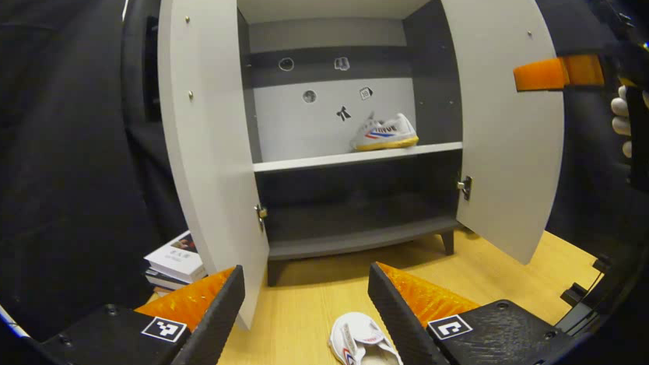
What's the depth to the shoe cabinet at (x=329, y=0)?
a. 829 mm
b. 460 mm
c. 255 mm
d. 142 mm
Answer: b
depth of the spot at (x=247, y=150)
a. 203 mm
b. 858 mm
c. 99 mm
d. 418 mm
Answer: d
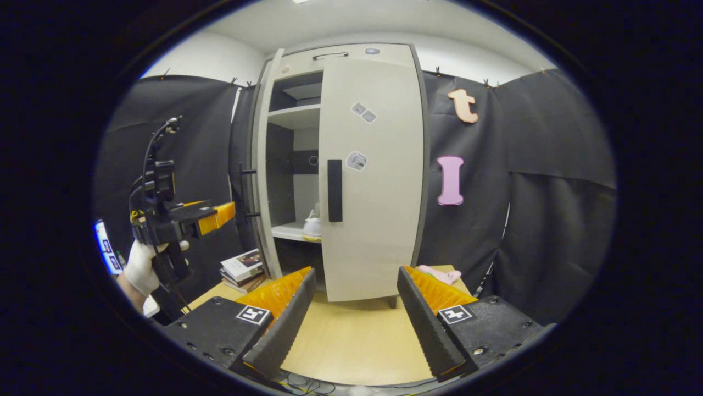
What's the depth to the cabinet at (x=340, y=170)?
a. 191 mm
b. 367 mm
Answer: b
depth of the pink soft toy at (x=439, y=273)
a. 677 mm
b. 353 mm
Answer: a
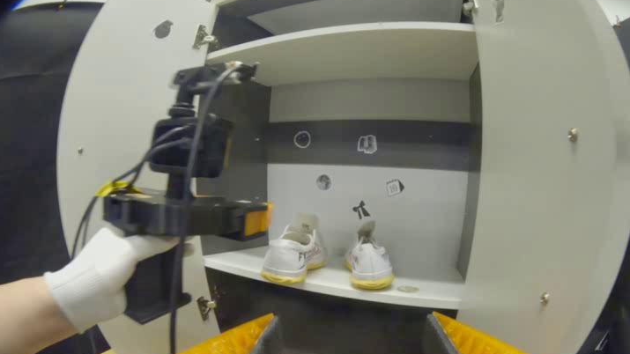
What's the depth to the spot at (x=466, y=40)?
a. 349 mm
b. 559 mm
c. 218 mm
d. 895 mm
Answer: a
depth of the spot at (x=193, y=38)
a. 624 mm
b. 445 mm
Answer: b
